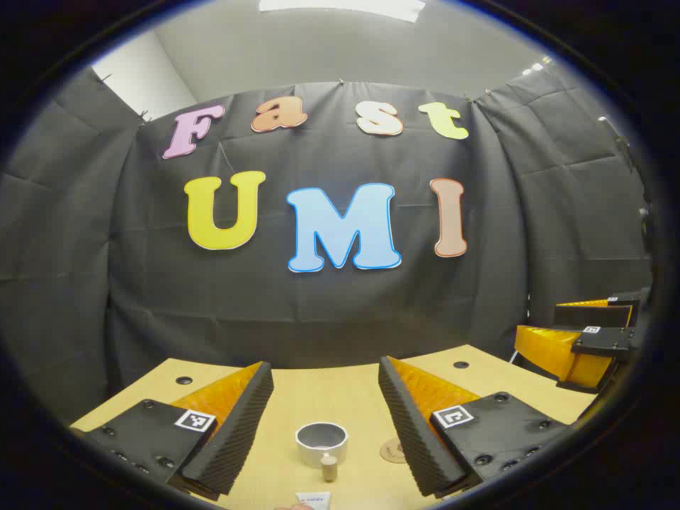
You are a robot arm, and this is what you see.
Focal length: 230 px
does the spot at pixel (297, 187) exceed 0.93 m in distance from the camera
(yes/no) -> No
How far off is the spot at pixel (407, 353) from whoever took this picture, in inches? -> Roughly 26 in
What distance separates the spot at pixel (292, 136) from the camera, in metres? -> Roughly 0.65 m
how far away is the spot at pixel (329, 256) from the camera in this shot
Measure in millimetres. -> Roughly 642 mm
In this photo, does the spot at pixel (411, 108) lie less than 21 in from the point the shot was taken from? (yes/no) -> No
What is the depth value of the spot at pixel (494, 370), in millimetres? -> Roughly 473 mm
